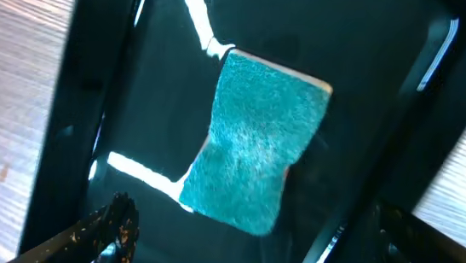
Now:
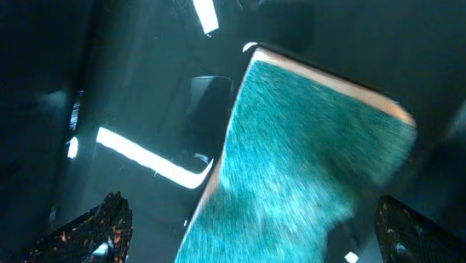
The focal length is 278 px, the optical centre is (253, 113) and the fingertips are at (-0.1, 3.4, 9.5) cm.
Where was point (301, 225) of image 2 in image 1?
[264, 164]
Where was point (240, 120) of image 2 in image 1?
[221, 92]
